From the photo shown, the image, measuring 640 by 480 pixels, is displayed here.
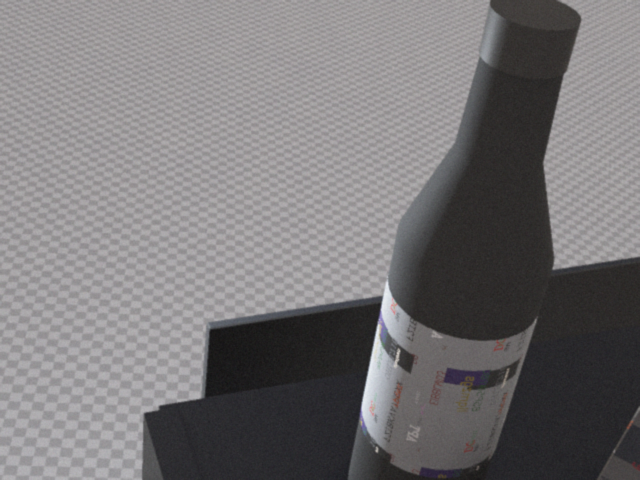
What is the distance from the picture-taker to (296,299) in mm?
2605

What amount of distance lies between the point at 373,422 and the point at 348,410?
3.09 inches

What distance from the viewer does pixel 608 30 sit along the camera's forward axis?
14.458ft

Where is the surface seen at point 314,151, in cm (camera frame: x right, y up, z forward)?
(-1.8, 28.8, 323.9)

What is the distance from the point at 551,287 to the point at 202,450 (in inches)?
18.85

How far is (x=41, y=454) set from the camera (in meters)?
2.084

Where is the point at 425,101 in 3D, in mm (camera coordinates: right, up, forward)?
(385, 505, 3627)

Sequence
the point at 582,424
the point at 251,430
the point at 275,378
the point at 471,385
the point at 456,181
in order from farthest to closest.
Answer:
1. the point at 275,378
2. the point at 582,424
3. the point at 251,430
4. the point at 471,385
5. the point at 456,181

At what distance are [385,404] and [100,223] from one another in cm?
246.1

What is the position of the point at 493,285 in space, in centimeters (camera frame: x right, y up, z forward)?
(6.1, -1.6, 35.2)

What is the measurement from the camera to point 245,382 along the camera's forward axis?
0.791 metres

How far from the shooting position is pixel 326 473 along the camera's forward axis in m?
0.456

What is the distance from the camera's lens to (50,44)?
364.1cm

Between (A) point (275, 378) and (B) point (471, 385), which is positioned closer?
(B) point (471, 385)

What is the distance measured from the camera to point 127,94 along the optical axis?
3401mm

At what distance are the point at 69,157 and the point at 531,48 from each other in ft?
9.347

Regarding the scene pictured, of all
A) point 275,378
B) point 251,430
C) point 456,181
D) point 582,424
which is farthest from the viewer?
point 275,378

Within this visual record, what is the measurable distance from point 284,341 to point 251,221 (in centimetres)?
210.3

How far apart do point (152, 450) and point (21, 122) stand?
2884 millimetres

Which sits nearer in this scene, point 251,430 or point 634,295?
point 251,430

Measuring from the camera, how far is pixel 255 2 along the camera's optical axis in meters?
4.188

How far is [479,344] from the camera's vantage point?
1.203 feet

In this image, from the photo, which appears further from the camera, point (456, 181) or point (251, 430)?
point (251, 430)
